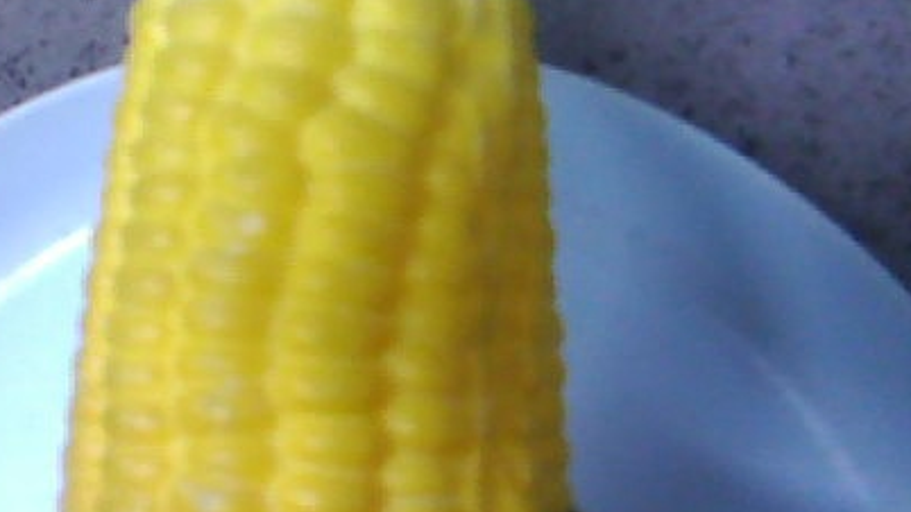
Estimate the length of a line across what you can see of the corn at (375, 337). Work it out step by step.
True size ≈ 4.3 cm
Edge pixels: (84, 332), (558, 341)
Size in pixels = √((558 − 84)² + (341 − 332)²) = 474 px
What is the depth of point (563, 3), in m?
0.164
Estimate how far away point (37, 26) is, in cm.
18.6
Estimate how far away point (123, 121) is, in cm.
10.2
